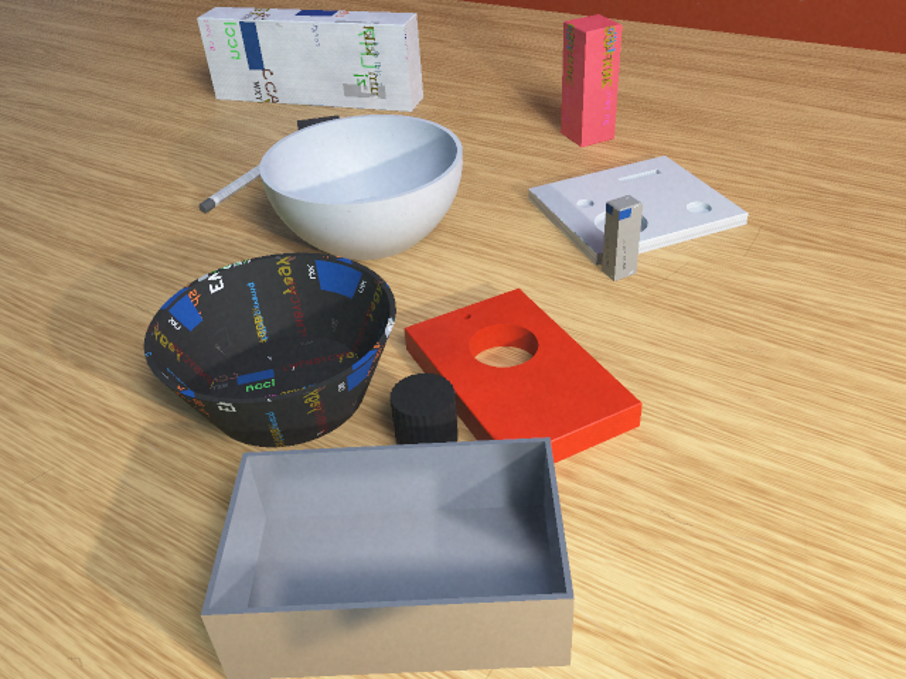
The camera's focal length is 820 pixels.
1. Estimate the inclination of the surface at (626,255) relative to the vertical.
0 deg.
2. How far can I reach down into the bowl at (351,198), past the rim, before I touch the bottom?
5 cm.
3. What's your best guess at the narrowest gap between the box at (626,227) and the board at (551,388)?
6 cm.
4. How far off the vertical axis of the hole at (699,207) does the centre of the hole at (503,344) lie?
20 cm.
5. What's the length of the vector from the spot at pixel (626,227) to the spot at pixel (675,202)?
10 cm.
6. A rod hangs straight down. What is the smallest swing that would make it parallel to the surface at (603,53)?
0 deg.
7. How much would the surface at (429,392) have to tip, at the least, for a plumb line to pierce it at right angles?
0 deg.
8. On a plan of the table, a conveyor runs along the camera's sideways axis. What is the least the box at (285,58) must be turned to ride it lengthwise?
16 deg.
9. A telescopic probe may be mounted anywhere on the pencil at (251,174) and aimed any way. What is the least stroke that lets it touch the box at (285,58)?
10 cm.
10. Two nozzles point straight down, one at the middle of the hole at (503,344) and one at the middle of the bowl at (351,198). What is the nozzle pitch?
18 cm.
